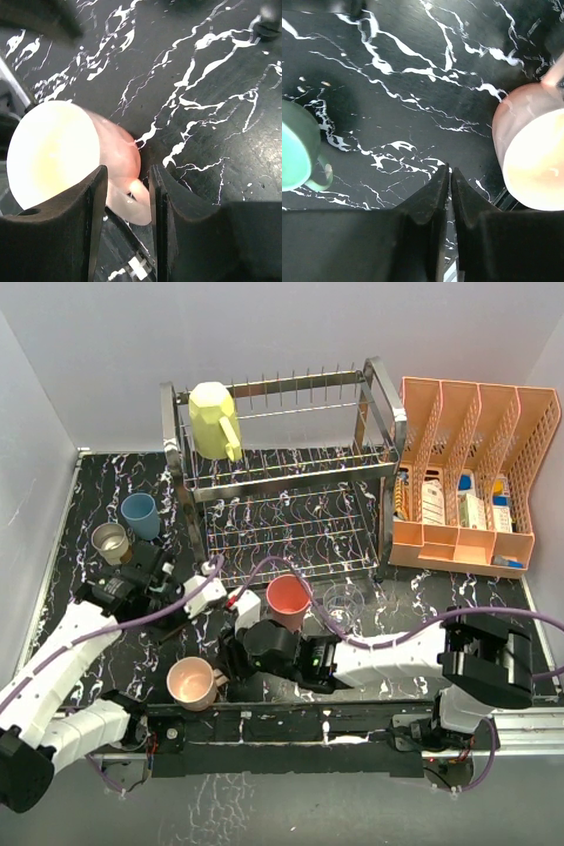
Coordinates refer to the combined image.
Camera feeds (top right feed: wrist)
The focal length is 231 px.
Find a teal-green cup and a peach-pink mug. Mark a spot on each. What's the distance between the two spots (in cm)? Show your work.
Teal-green cup: at (286, 154), depth ≈ 24.7 cm
Peach-pink mug: at (562, 159), depth ≈ 22.3 cm
Offset across the image ≈ 28.7 cm
Depth offset = 24.7 - 22.3 = 2.4 cm
Total distance = sqrt(offset across the image^2 + depth offset^2) = sqrt(28.7^2 + 2.4^2) = 28.8 cm
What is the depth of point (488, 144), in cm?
26.0
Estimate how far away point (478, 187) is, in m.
0.288
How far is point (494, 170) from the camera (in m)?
0.276
